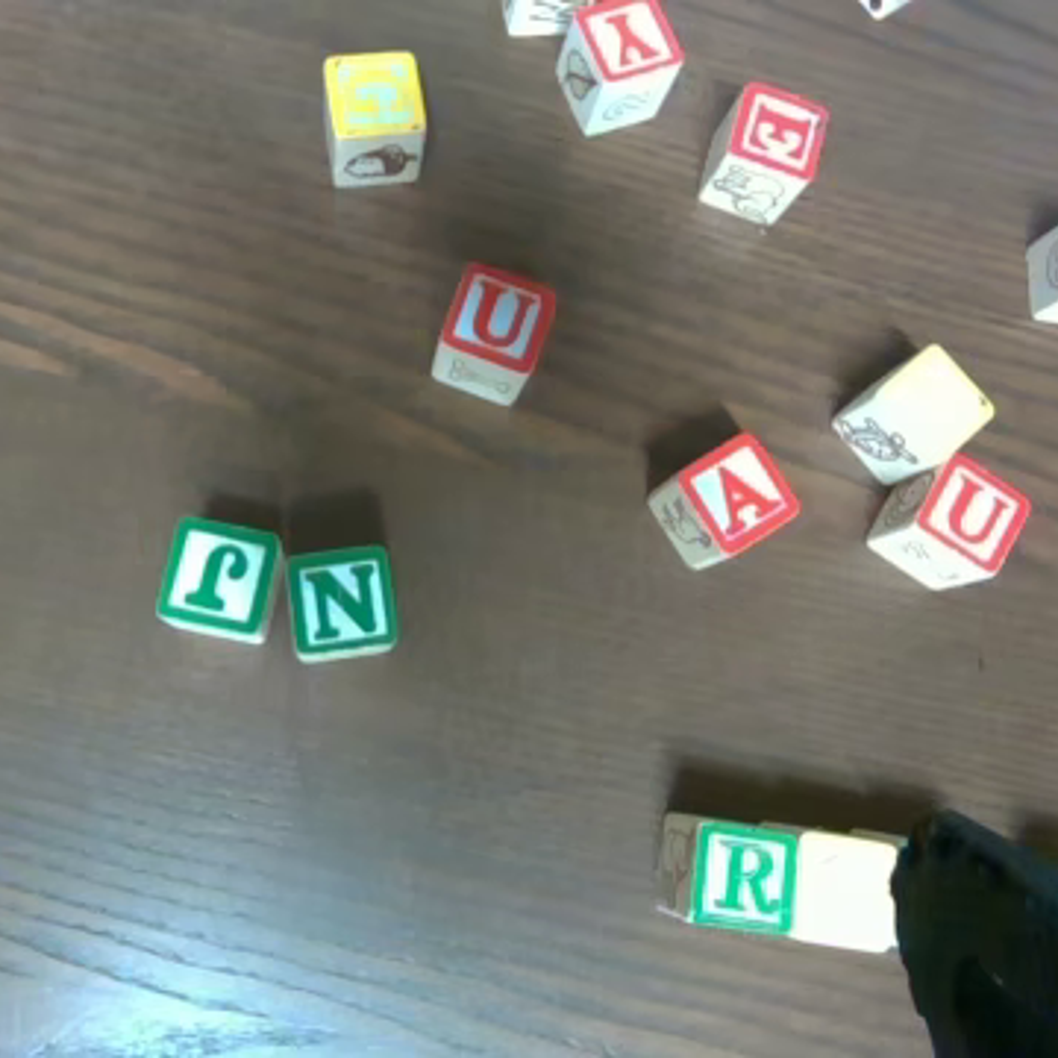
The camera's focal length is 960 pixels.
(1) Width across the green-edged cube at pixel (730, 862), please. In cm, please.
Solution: Maybe 3.9 centimeters.
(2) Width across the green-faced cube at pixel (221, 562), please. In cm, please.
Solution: Maybe 3.1 centimeters.
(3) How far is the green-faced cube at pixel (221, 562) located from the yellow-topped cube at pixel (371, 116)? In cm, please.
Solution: Straight line: 15.1 centimeters.
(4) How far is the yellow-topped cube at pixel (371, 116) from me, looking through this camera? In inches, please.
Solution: Somewhere near 12.0 inches.
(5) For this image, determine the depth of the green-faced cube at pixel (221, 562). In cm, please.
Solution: I'd say 27.3 centimeters.
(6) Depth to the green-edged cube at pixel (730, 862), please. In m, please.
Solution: Close to 0.269 meters.
